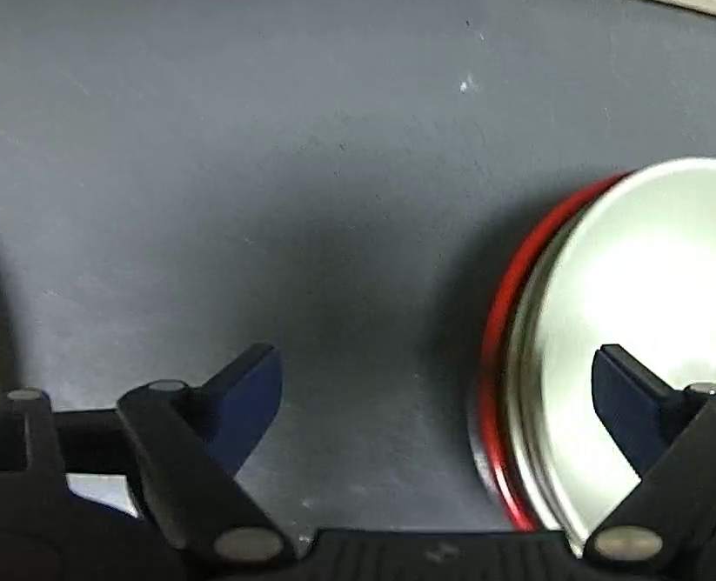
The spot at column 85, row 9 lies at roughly 0.29 meters from the camera.
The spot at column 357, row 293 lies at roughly 0.28 meters from the camera.
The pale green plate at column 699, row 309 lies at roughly 0.24 meters from the camera.
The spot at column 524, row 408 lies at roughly 0.18 meters from the camera.
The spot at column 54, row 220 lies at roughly 0.27 meters from the camera.
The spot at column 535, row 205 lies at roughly 0.30 meters from the camera.
